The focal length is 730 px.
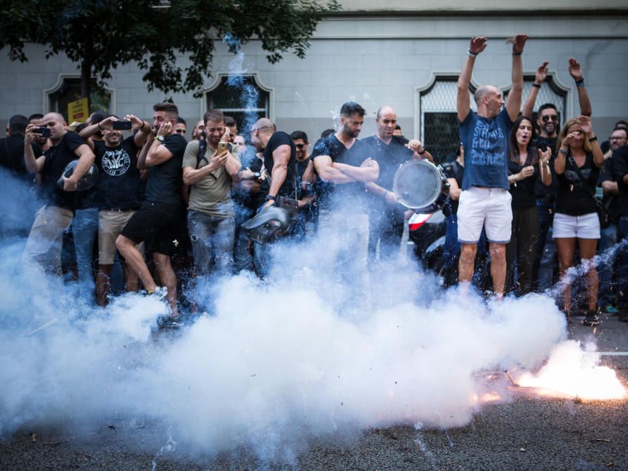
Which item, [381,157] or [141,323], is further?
[381,157]

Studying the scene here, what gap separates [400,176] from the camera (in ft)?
21.7

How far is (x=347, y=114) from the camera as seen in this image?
6.49 meters

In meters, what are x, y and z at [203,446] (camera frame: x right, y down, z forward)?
(-0.55, 1.05, 3.60)

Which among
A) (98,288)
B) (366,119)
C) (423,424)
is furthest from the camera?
(366,119)

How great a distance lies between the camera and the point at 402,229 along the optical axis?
7.13m

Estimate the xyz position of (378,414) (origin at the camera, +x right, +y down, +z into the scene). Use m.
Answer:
(0.36, 0.98, 3.98)

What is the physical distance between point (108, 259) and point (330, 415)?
3.84m

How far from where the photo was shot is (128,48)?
1039cm

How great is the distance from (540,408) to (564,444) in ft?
2.03

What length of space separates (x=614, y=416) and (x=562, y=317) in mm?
731

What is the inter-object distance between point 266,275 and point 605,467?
2835 mm

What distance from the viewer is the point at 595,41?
14.7 meters

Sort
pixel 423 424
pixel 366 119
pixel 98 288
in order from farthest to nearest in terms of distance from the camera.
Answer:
pixel 366 119, pixel 98 288, pixel 423 424

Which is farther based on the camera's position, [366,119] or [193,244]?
[366,119]

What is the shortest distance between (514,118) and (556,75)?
960 centimetres

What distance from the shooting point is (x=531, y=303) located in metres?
4.65

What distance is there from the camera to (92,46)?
1034cm

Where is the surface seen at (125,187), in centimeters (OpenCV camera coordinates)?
(-184, -47, 708)

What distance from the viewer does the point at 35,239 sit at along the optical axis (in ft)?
19.6

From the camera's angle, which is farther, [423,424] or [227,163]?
[227,163]

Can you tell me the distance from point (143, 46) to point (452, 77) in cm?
663

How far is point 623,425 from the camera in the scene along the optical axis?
12.9 ft
